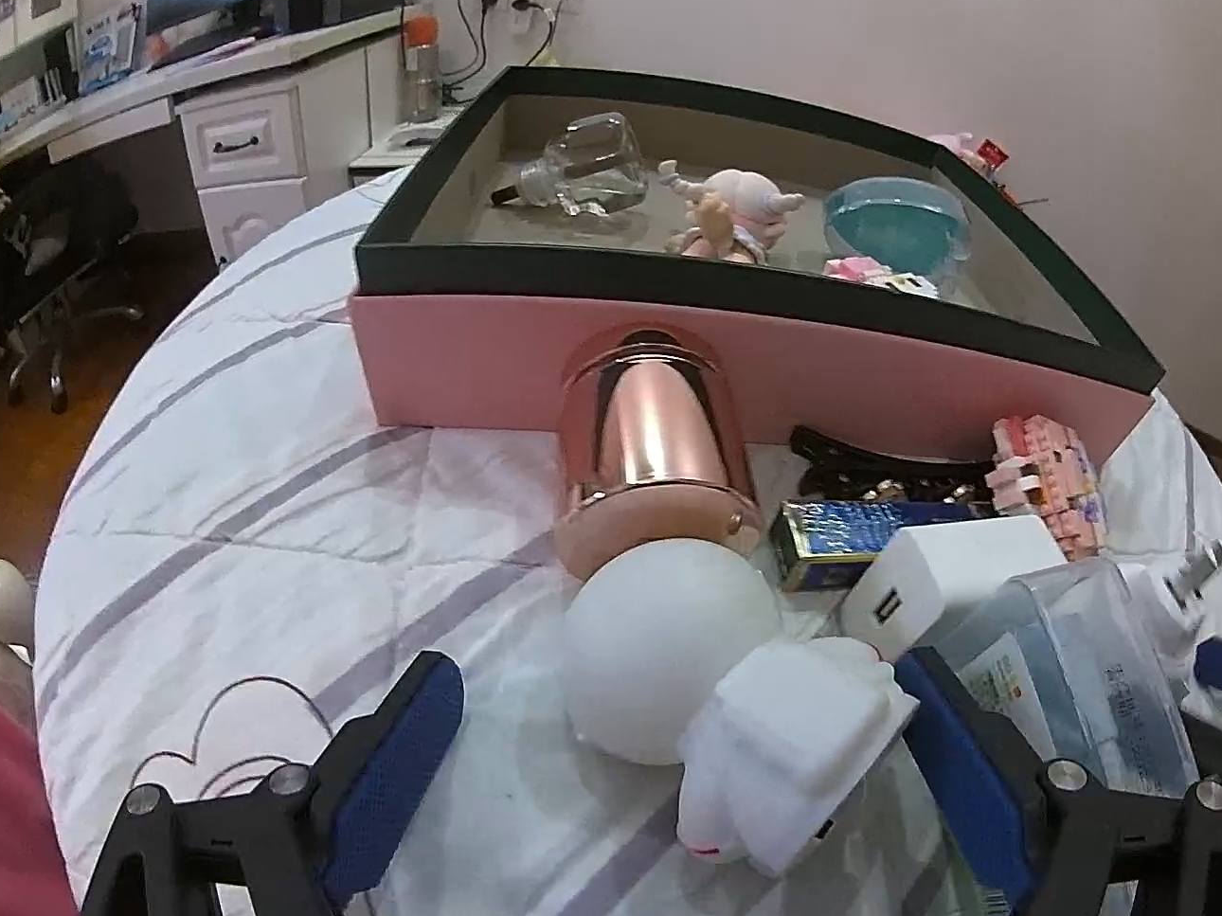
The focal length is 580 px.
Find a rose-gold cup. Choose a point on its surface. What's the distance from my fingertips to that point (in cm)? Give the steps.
Where the fingertips would meet: pixel (670, 647), depth ≈ 13.1 cm
Rose-gold cup: pixel (650, 442), depth ≈ 12.0 cm
Ahead = object depth - fingertip depth = 12.0 - 13.1 = -1.1 cm
Right of the fingertips ≈ -0.4 cm
Down from the fingertips ≈ -4.6 cm
Straight-line distance = sqrt(ahead^2 + right^2 + down^2) = sqrt((-1.1)^2 + (-0.4)^2 + (-4.6)^2) = 4.7 cm
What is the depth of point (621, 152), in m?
0.23
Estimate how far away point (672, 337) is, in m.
0.14
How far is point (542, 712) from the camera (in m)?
0.12
